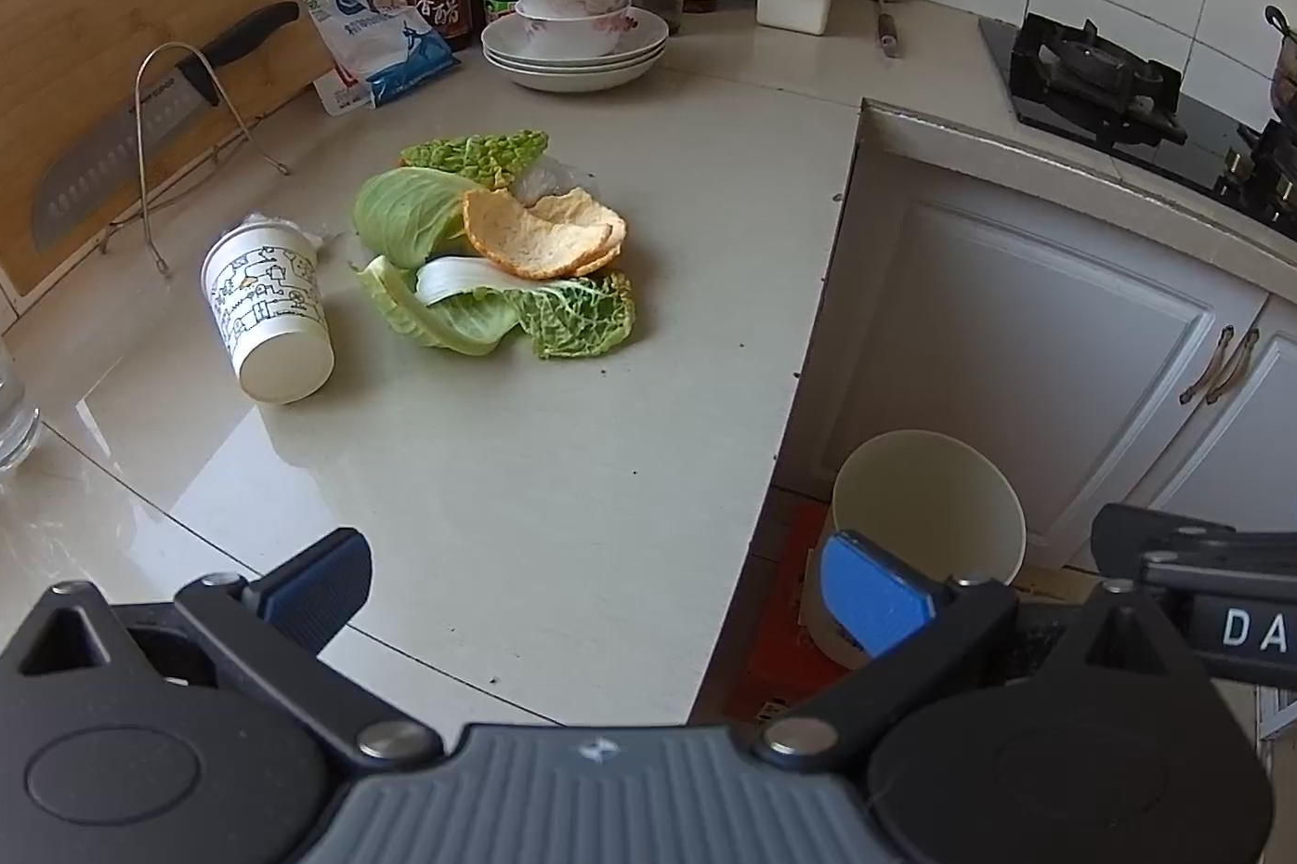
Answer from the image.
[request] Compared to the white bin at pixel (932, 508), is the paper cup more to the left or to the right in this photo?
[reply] Left
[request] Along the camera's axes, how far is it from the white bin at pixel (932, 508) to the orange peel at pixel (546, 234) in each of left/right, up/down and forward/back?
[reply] 18.9 in to the left, 10.5 in up and 16.9 in back
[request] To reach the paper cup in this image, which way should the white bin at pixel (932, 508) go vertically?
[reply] Up
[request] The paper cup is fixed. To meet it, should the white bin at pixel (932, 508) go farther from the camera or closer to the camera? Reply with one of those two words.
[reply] Closer
